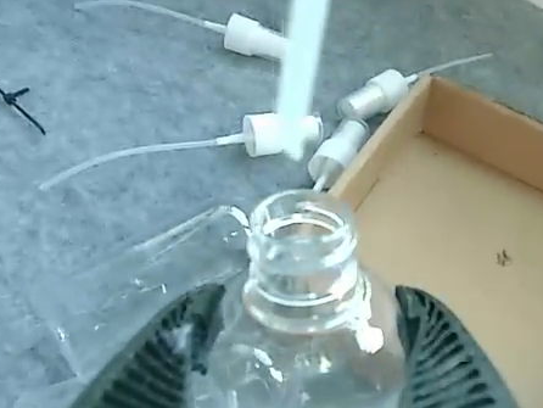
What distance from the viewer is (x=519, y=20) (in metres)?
0.407

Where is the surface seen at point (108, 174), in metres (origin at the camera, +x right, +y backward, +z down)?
(-0.082, -0.290, -0.015)

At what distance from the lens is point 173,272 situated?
257mm

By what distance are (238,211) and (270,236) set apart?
6.91 inches

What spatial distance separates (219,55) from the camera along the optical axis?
0.354 metres

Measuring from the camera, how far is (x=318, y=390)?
4.51 inches

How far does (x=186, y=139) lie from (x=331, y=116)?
86 mm

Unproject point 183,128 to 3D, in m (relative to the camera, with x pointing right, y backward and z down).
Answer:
(-0.049, -0.313, -0.042)

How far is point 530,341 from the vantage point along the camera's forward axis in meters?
0.243

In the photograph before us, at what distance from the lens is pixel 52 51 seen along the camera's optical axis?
0.344m

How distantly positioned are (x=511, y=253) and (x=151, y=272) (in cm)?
17.8

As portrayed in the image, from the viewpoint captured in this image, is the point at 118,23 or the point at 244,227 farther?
the point at 118,23

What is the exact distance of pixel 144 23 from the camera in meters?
0.368

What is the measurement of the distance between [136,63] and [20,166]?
0.315 feet

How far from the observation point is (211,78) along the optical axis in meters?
0.340

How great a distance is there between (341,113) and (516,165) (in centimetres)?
10.5

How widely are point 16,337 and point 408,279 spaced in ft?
0.562

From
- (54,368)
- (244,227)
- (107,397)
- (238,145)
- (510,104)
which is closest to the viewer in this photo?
(107,397)

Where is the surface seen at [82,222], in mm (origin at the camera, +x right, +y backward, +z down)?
(-89, -271, 9)

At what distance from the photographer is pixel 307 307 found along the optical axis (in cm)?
10.7

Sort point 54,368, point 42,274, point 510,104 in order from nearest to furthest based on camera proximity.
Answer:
1. point 54,368
2. point 42,274
3. point 510,104

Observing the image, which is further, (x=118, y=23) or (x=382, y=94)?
(x=118, y=23)

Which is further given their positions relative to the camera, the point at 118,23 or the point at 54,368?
the point at 118,23
